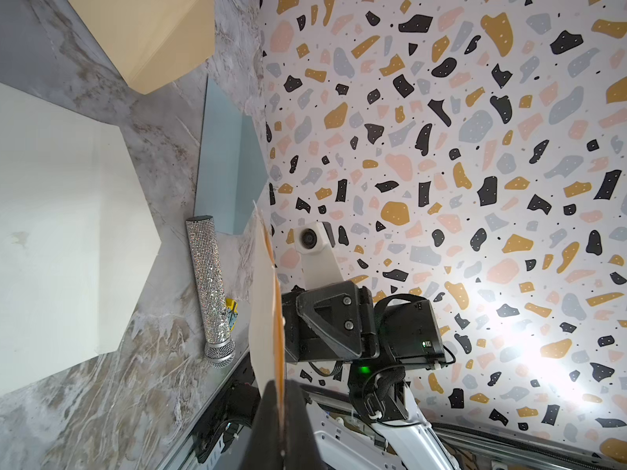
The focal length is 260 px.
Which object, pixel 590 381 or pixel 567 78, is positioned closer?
pixel 567 78

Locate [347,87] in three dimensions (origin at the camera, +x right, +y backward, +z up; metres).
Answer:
(0.069, -0.602, 0.302)

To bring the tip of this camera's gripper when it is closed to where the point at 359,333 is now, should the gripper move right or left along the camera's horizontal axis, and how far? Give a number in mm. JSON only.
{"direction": "right", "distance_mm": 48}

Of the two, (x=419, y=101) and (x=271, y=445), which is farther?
(x=419, y=101)

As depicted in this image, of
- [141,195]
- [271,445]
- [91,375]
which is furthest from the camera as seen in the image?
[141,195]

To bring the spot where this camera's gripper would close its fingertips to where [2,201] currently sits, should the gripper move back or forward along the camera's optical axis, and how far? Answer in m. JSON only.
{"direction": "forward", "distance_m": 0.079}

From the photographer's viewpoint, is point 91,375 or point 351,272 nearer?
point 91,375

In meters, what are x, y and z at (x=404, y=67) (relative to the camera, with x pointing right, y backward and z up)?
(0.181, -0.575, 0.320)

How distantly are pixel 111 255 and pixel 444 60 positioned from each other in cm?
65.2

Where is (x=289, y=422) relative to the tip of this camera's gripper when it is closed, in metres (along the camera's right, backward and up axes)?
(0.004, 0.023, 0.006)

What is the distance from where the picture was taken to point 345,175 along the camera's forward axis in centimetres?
65.0

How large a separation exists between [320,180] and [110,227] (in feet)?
1.582

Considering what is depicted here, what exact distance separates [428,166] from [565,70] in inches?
9.91

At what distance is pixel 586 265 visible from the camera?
2.011ft

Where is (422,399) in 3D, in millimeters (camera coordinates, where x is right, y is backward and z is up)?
(295, -747, -424)

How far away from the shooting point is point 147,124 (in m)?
0.294

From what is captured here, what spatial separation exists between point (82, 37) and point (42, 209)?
5.99 inches

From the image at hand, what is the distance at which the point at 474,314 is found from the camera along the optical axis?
2.216 feet

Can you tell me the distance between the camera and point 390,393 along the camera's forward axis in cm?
34.5

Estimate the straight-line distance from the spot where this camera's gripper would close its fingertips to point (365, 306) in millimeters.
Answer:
177

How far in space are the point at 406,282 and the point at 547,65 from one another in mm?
465

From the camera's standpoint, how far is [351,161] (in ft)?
2.096

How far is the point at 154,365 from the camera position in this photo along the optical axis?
314 mm

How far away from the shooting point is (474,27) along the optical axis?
1.775 ft

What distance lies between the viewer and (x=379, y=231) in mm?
669

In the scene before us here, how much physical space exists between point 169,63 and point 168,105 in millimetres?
43

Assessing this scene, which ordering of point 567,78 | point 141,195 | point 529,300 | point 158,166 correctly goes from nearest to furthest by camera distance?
point 141,195 < point 158,166 < point 567,78 < point 529,300
